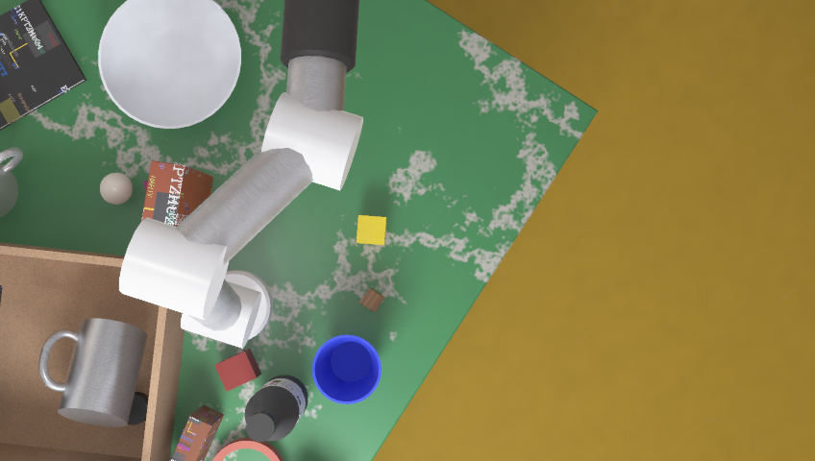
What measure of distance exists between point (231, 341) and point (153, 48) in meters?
0.404

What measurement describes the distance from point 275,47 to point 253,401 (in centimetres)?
45.5

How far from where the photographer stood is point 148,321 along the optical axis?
139.0 centimetres

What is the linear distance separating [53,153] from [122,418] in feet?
1.160

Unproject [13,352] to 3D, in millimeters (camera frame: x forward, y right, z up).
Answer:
(1389, -496, -154)

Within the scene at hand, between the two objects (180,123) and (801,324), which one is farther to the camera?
(801,324)

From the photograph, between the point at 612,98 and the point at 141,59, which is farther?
the point at 612,98

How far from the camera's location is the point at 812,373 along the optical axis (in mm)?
2016

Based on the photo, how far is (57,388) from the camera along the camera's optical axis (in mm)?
1293

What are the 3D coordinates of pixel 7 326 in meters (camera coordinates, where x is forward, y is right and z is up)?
(1.390, -0.505, -0.121)

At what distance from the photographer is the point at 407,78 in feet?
4.592

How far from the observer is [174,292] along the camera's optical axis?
0.908 metres

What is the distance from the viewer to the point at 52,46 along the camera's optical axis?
4.557ft

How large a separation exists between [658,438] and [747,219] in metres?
0.432

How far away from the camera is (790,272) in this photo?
2.020 meters

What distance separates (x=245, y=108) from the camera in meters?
1.399

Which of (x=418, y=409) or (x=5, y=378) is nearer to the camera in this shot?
(x=5, y=378)
